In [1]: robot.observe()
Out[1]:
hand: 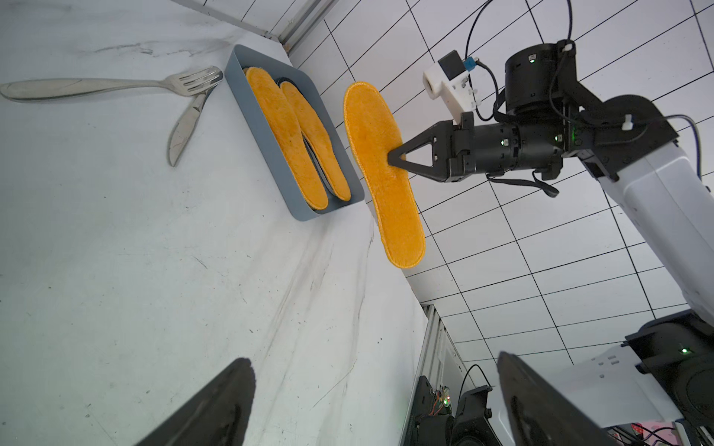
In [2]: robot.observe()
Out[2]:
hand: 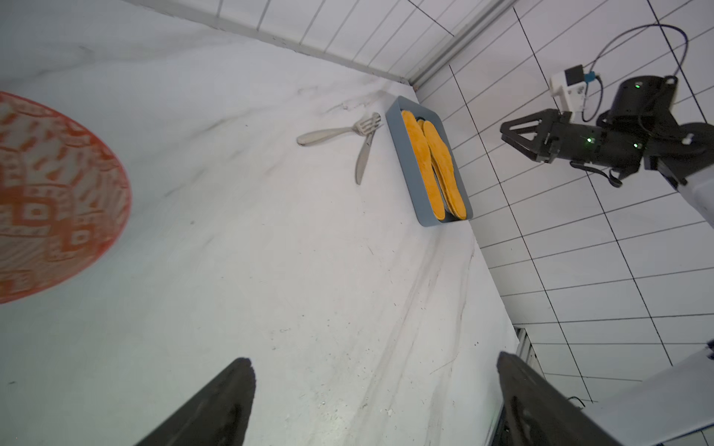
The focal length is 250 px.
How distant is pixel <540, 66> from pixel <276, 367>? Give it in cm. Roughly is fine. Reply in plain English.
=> The distance of pixel <276, 367> from pixel <540, 66> is about 71 cm.
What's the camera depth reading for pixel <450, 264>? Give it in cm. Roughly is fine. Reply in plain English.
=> From the viewpoint of this photo, pixel <450, 264> is 54 cm away.
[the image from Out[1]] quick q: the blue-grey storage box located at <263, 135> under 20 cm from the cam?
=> No.
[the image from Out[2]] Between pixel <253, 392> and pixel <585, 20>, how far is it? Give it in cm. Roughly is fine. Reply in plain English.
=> Pixel <585, 20> and pixel <253, 392> are 75 cm apart.
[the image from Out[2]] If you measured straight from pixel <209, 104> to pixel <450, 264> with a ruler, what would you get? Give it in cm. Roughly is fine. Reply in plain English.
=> The distance separating pixel <209, 104> and pixel <450, 264> is roughly 49 cm.
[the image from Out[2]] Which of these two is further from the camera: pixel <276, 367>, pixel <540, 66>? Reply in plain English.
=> Between pixel <276, 367> and pixel <540, 66>, the object deeper in the scene is pixel <540, 66>.
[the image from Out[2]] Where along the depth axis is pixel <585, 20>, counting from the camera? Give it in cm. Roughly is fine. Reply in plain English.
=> The camera is separated from pixel <585, 20> by 49 cm.
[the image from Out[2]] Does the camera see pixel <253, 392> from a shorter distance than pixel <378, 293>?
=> Yes.
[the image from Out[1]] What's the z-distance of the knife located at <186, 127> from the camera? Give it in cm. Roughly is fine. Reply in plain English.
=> From the look of it, the knife located at <186, 127> is 30 cm from the camera.
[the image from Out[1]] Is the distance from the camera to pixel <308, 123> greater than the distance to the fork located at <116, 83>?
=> Yes.
